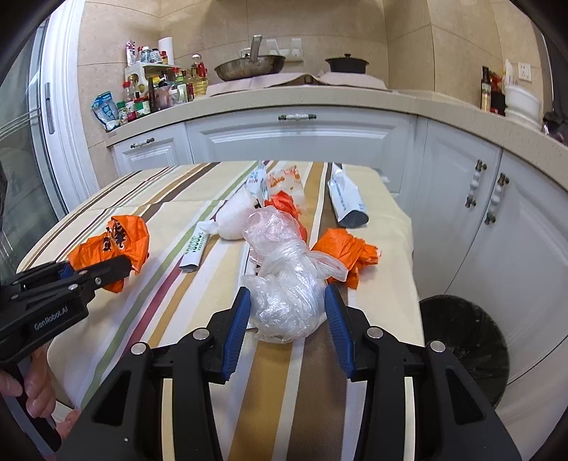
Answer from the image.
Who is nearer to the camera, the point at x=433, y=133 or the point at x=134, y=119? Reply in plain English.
When the point at x=433, y=133 and the point at x=134, y=119 are compared by distance to the camera, the closer is the point at x=433, y=133.

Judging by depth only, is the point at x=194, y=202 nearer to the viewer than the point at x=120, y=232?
No.

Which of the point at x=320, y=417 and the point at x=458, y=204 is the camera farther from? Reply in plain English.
Between the point at x=320, y=417 and the point at x=458, y=204, the more distant from the lens is the point at x=458, y=204.

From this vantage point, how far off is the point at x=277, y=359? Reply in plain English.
The estimated depth of the point at x=277, y=359 from the camera is 126 millimeters.

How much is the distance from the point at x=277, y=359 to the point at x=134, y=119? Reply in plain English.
The actual distance between the point at x=277, y=359 and the point at x=134, y=119 is close to 986 millimeters.

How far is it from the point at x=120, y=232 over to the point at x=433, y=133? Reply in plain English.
From the point at x=120, y=232 to the point at x=433, y=133 it is 747 millimeters.

